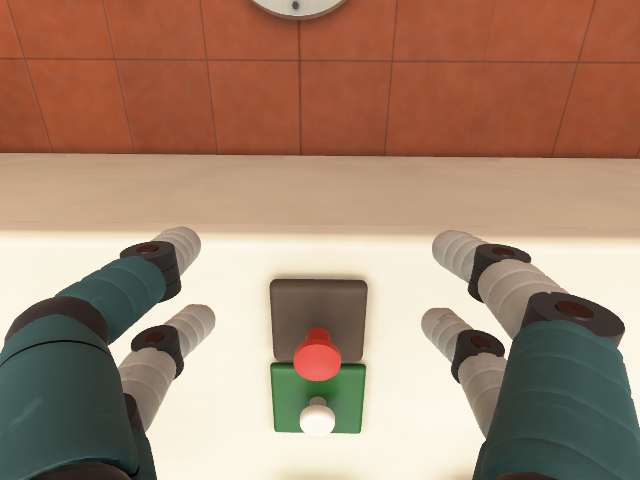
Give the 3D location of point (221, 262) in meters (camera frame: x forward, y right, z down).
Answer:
(0.272, -0.085, 0.019)

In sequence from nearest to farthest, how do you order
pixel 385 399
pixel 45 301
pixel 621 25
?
pixel 45 301, pixel 385 399, pixel 621 25

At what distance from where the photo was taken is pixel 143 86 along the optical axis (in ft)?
3.46

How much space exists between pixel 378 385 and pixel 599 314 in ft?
0.94

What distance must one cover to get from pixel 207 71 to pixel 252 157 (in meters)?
0.31

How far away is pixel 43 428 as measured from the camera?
0.04 metres

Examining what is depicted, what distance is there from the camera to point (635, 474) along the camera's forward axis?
3.9cm

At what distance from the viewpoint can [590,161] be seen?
3.427 feet

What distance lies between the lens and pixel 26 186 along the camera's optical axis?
2.117ft

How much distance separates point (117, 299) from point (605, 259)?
1.141 feet

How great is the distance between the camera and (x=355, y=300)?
0.880 ft

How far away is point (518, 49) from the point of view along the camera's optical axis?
1.00m

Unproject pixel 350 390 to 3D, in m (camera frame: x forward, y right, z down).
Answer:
(0.315, 0.031, 0.151)

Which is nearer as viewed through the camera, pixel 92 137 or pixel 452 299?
pixel 452 299

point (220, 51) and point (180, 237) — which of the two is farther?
point (220, 51)

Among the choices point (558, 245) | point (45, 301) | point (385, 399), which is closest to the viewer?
point (45, 301)

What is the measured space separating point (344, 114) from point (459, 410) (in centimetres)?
96.7

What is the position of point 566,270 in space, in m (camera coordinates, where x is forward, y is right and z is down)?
(0.271, 0.212, 0.026)

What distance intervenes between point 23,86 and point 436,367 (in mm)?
1489

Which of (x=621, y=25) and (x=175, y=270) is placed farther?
(x=621, y=25)

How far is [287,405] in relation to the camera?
0.32 m

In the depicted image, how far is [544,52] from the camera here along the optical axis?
3.289 ft

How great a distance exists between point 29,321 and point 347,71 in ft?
3.70
